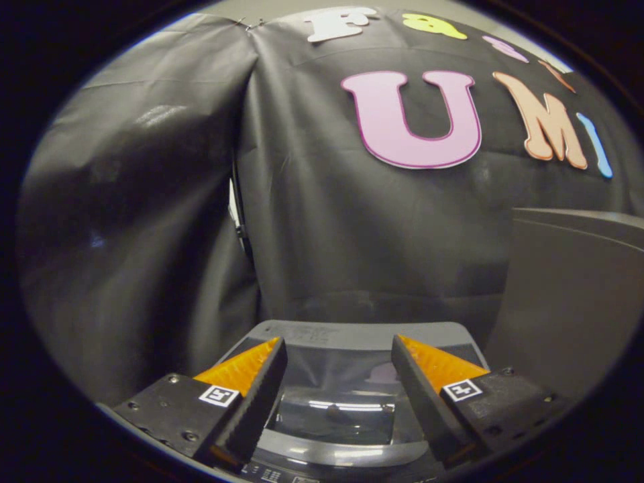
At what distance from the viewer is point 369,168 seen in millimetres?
359

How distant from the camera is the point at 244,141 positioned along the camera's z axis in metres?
0.395

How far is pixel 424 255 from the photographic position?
13.88 inches

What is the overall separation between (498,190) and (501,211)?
0.045 meters

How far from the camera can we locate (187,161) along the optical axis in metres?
0.302

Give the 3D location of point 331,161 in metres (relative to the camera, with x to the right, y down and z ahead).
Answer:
(0.014, -0.167, 0.374)

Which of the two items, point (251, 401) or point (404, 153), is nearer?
point (251, 401)

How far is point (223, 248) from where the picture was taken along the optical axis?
380 millimetres

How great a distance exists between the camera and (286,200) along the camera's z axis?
0.402 meters

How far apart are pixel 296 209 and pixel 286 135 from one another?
17.3cm

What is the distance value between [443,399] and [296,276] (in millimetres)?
380

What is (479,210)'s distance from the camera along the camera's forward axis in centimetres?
30.7

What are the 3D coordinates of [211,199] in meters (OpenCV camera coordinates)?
(-0.205, -0.090, 0.365)

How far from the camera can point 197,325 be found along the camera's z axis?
303 millimetres

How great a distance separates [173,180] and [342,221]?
305 mm

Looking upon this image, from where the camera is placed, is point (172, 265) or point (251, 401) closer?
point (251, 401)

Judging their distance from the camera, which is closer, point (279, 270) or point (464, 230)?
point (464, 230)
